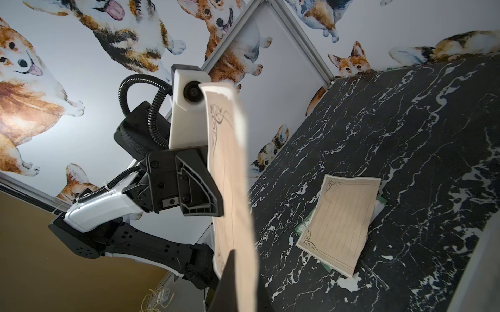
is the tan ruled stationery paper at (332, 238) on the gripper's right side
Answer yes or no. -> Yes.
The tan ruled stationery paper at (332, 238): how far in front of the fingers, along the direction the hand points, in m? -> 0.197
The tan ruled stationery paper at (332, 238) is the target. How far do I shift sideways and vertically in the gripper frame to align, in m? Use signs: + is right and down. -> 0.187, 0.218
